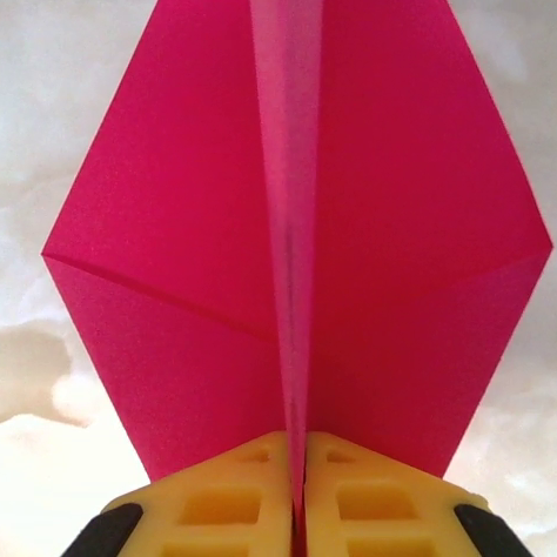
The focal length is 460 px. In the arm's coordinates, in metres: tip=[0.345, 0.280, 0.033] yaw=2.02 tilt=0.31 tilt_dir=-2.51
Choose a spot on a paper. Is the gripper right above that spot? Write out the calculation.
Paper: pixel (254, 254)
Going straight down, the gripper lands at: (305, 405)
Gap right in the image: about -0.010 m
Gap up in the image: about 0.040 m
Image right, in the arm's axes = (cos(yaw), sin(yaw)) = (cos(2.02), sin(2.02)) = (-0.434, 0.901)
Image up, in the arm's axes = (-sin(yaw), cos(yaw)) = (-0.901, -0.434)
Move = gap right * image right + gap up * image up = -0.010 * (-0.434, 0.901) + 0.040 * (-0.901, -0.434) = (-0.032, -0.026) m
New position = tip + move = (0.345, 0.280) + (-0.032, -0.026) = (0.313, 0.254) m
Length of the move = sqrt((-0.032)^2 + (-0.026)^2) = 0.041 m
Lined up (within 0.02 m)? 0.041 >= 0.02, so no
